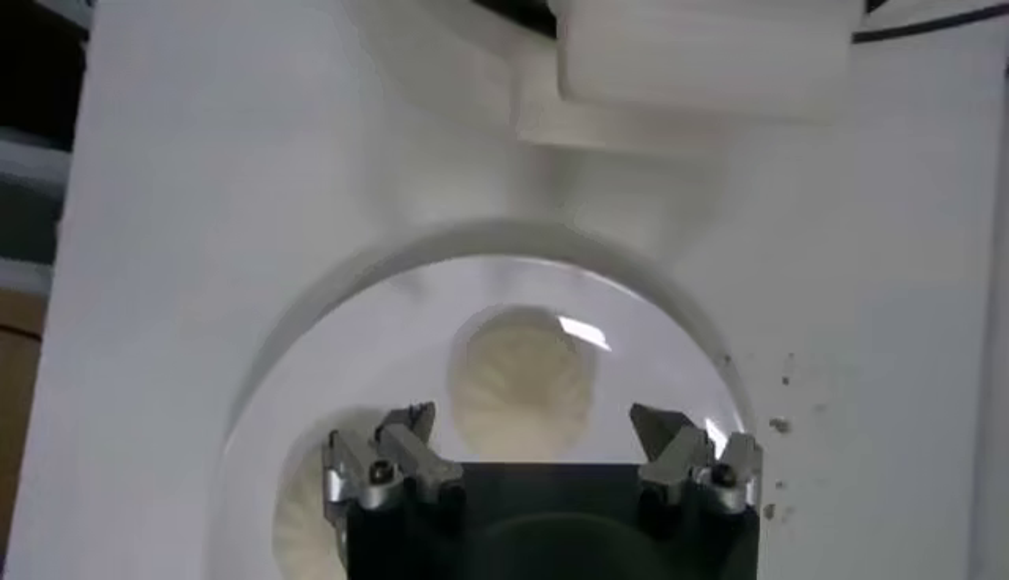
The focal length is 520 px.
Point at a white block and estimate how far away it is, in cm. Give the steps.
Location: (700, 55)
Endpoints: (558, 61), (848, 61)
Size in pixels = 848 - 558 = 290 px
Physical size ~ 7.6 cm
Distance from the camera = focal length * physical size / size in pixels = 520 * 7.6 / 290 = 13.6 cm
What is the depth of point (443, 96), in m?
0.32
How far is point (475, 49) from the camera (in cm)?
31.9
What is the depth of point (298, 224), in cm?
30.3
